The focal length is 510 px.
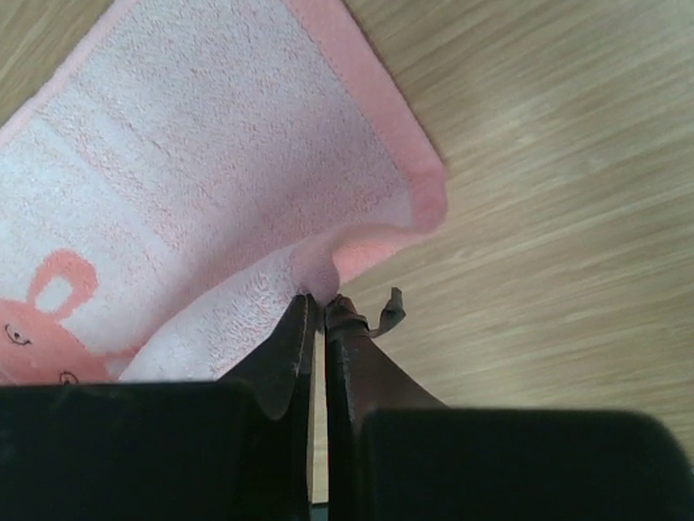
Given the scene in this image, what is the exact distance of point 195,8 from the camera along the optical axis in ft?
0.608

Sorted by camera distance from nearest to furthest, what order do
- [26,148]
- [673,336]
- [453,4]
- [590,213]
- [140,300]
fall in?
[453,4]
[590,213]
[673,336]
[26,148]
[140,300]

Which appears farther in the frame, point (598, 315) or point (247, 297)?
point (598, 315)

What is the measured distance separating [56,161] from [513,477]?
27.6 cm

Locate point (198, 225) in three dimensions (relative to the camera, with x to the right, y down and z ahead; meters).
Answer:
(-0.074, -0.018, 0.253)

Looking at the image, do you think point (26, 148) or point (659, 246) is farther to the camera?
point (26, 148)

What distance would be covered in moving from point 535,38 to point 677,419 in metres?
0.203

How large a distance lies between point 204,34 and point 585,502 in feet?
0.661

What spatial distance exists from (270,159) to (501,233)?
103 millimetres

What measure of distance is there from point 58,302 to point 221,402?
1.120 feet

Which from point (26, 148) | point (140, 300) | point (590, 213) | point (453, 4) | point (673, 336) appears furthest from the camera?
point (140, 300)

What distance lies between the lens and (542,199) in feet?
0.657

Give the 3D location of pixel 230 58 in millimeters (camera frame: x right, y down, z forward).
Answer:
(-46, -79, 195)

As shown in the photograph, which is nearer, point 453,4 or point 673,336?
point 453,4

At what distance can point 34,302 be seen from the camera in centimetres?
33.3

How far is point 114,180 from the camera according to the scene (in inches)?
9.77

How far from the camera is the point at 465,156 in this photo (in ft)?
0.646

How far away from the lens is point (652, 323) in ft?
0.737

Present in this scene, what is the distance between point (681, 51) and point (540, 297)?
11.0 centimetres

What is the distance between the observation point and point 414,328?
10.29 inches

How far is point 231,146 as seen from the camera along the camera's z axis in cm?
22.0

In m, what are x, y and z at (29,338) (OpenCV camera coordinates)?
(-0.231, 0.057, 0.364)

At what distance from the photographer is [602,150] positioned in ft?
0.601
